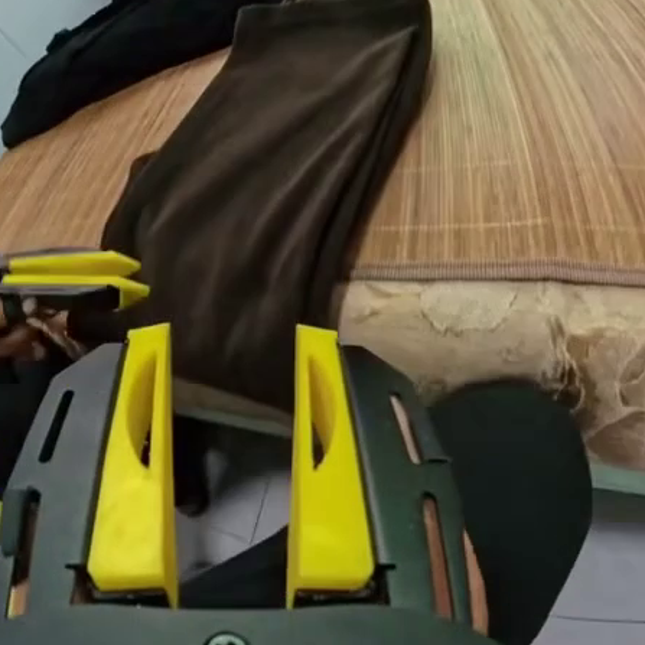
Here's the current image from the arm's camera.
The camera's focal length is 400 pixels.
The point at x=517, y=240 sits 0.28 metres from the camera.
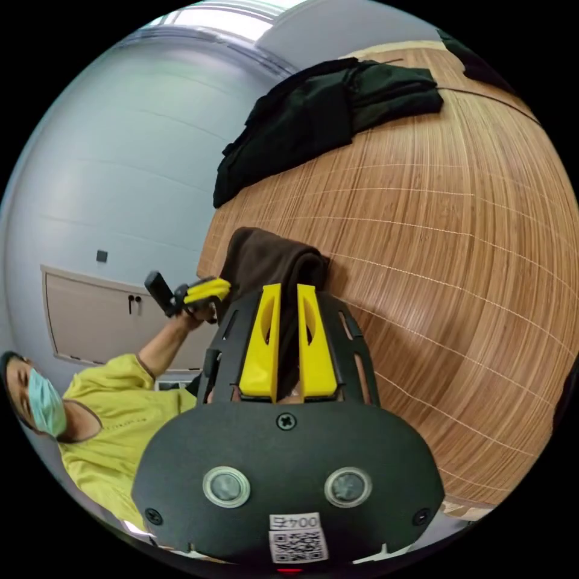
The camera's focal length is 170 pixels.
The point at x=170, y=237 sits 1.26 metres from the camera.
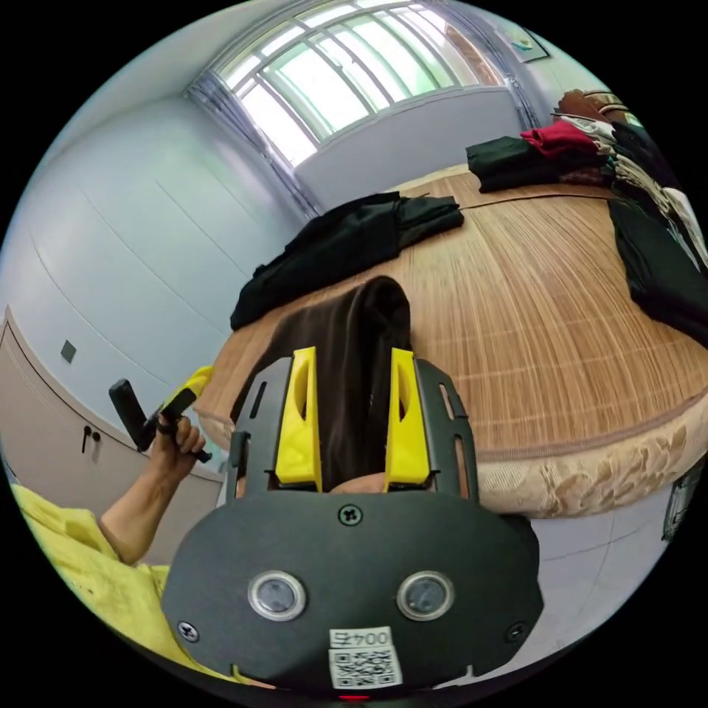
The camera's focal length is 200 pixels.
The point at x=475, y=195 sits 0.56 metres from the camera.
